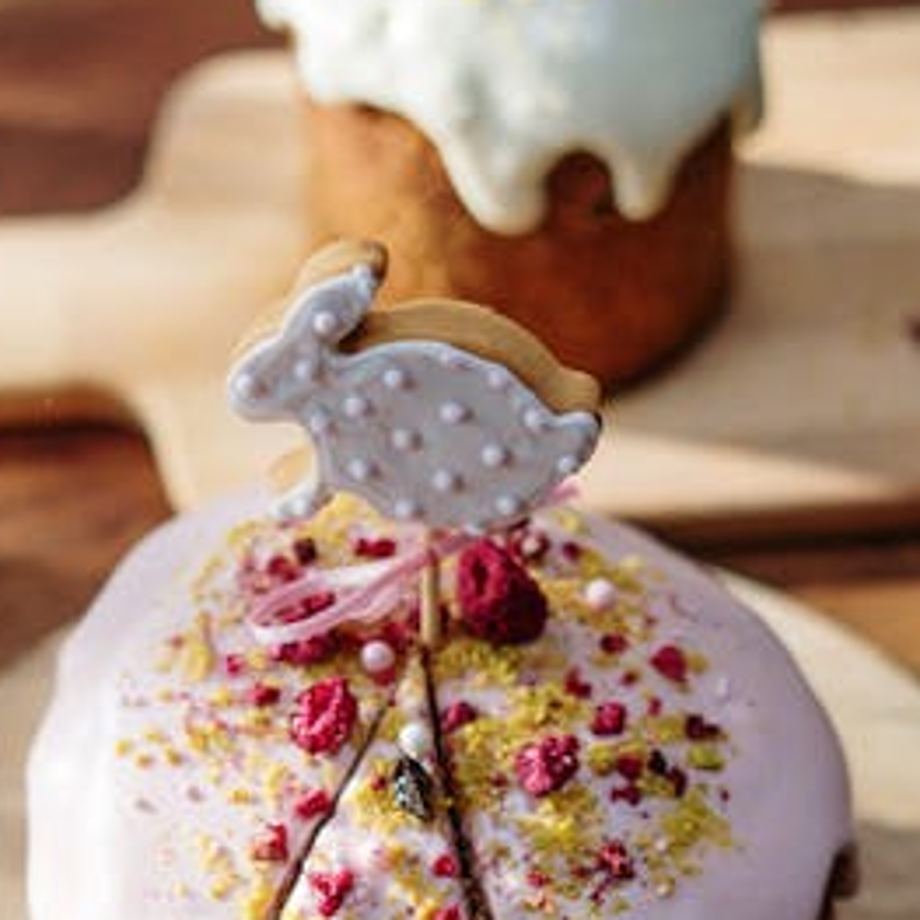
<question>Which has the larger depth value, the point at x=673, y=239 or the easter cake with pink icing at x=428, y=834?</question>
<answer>The point at x=673, y=239</answer>
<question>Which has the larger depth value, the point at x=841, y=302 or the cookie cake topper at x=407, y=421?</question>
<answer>The point at x=841, y=302</answer>
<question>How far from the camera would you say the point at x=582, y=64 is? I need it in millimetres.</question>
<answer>1054 mm</answer>
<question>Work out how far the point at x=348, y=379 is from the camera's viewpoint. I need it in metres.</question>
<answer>0.872 m</answer>
